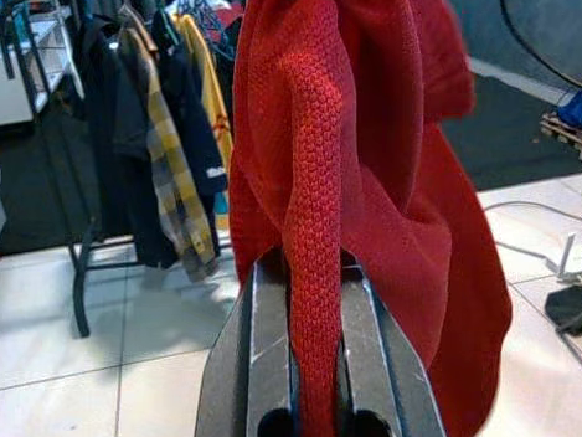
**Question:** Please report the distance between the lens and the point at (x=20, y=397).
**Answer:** Around 1158 mm

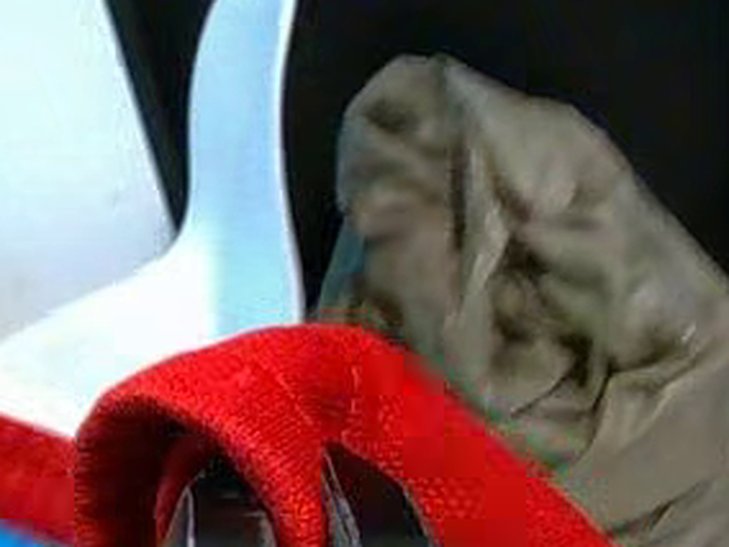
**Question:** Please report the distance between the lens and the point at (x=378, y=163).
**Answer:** Around 1154 mm

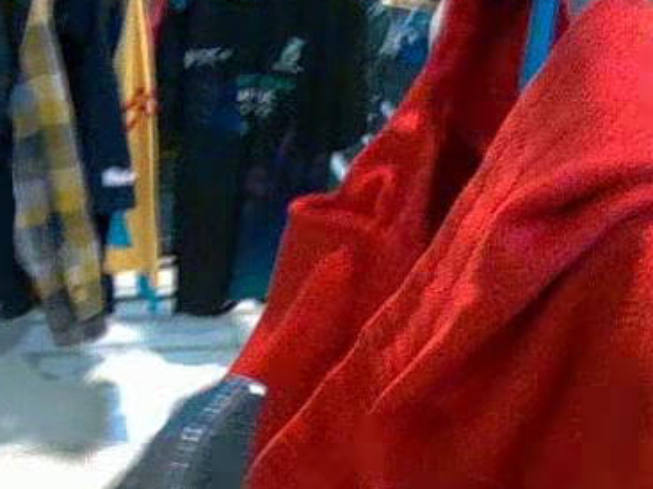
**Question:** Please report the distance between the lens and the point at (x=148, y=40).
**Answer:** Around 1093 mm

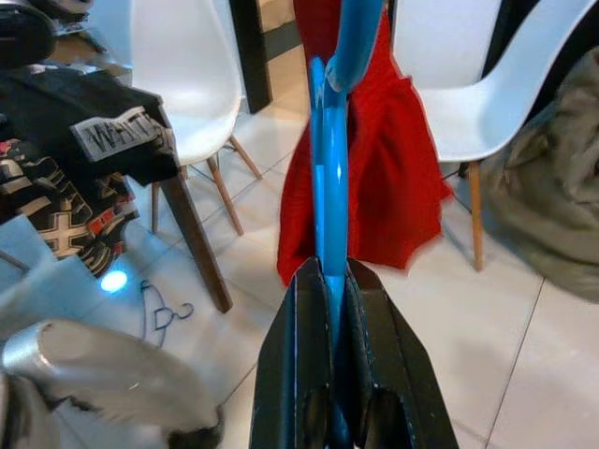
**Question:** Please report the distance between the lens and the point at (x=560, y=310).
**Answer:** Around 1029 mm

